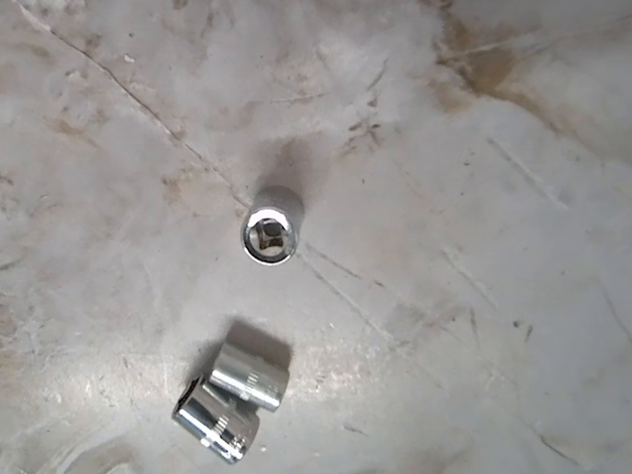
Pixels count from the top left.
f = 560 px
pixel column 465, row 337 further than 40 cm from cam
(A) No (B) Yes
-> A
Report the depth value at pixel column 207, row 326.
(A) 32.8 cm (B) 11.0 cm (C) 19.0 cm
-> C
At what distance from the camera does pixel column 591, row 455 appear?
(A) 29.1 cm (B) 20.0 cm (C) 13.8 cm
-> B
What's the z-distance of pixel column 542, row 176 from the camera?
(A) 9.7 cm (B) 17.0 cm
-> B
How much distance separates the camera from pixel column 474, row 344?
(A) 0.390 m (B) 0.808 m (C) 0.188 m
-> C
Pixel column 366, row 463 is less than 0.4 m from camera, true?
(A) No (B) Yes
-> B
